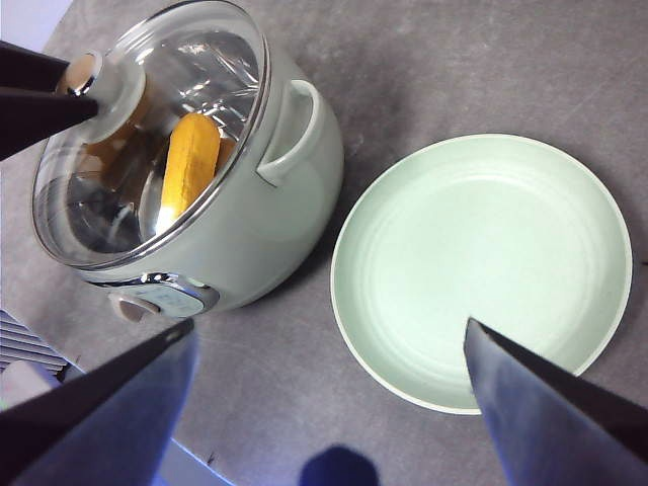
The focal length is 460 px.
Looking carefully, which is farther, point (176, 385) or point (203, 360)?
point (203, 360)

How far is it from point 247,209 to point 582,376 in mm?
238

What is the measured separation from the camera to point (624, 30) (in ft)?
1.145

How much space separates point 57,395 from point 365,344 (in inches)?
10.41

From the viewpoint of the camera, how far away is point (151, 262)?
0.312 metres

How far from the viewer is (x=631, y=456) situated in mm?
69

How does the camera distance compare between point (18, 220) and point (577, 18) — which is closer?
point (577, 18)

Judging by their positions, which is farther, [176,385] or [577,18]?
[577,18]

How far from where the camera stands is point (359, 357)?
1.060 feet

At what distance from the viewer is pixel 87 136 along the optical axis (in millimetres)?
402

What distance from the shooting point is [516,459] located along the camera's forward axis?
3.96 inches

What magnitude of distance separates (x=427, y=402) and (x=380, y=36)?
36.1 centimetres

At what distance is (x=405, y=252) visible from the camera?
362 mm

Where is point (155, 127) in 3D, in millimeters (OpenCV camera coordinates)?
(-177, -115, 459)

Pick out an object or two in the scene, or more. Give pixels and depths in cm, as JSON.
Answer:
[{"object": "plate", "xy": [477, 263], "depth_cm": 33.2}, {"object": "corn", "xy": [189, 162], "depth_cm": 40.1}]

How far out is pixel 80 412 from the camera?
0.079 metres

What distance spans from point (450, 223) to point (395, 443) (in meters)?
0.166

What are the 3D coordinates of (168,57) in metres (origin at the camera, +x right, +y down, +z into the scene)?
(-0.150, -0.169, 0.420)
